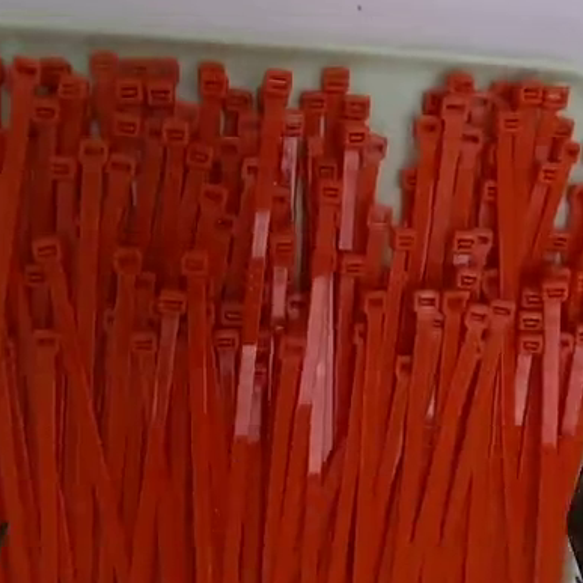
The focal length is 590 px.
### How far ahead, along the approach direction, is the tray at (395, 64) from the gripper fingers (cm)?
~15.5 centimeters

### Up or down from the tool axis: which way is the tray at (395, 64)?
up

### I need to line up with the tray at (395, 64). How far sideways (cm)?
4.1 centimeters to the right

